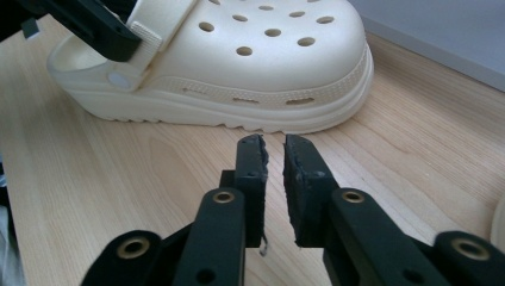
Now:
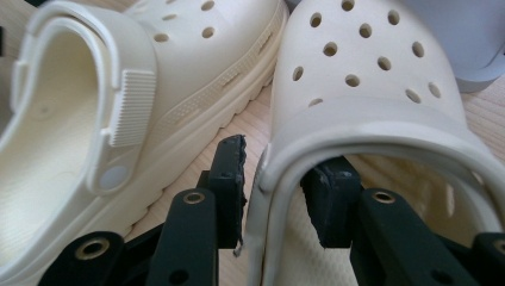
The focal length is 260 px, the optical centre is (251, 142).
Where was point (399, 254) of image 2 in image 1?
on the gripper
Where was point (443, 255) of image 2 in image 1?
on the gripper
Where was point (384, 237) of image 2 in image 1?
on the gripper
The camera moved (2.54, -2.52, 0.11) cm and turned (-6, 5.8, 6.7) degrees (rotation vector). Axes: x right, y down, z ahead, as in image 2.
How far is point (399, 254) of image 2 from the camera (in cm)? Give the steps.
Match in image 1: it moves with the camera, so can't triangulate
Estimated depth ≈ 5.2 cm
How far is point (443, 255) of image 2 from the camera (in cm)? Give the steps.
Match in image 1: it moves with the camera, so can't triangulate
Estimated depth ≈ 5.1 cm
